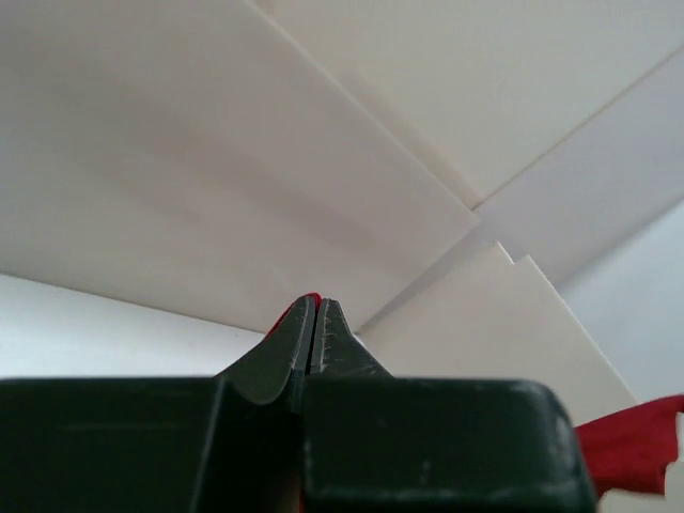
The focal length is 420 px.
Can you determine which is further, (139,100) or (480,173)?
(480,173)

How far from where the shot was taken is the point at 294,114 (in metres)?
0.65

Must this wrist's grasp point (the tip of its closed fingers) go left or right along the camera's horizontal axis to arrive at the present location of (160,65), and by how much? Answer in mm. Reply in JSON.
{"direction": "left", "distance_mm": 213}

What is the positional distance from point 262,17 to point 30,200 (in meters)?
0.41

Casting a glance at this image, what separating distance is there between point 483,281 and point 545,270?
54.1 cm

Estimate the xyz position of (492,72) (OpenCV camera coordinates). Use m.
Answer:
(0.284, -0.338, 0.747)

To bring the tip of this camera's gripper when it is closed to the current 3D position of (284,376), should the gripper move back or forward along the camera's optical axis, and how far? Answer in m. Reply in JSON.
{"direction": "back", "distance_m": 0.071}

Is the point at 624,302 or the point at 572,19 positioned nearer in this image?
the point at 572,19

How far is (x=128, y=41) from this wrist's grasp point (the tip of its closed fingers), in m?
0.50

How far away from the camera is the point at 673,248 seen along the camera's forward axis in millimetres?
1393

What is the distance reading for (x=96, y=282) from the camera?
722 millimetres

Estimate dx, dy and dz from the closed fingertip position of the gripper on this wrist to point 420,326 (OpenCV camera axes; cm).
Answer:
(23.1, 15.5, 94.6)

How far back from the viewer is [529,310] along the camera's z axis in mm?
912

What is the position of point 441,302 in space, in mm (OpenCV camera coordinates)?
(277, 109, 1076)

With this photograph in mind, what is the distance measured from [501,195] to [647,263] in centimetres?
80.5

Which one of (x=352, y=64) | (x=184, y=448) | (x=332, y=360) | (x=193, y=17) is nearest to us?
(x=184, y=448)

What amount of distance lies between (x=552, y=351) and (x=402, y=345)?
1.227ft

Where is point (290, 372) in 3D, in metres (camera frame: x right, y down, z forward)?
(-0.009, 0.022, 0.082)

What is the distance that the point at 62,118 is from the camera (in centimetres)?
52.3

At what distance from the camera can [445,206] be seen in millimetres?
954

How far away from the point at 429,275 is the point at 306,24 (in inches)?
28.96

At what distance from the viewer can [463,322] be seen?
1015 mm

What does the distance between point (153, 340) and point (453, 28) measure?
2.428ft

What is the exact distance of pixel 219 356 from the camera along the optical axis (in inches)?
33.95

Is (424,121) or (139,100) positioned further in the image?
(424,121)

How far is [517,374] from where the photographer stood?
88.1cm

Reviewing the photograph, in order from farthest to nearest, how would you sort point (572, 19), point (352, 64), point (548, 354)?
point (548, 354) → point (572, 19) → point (352, 64)
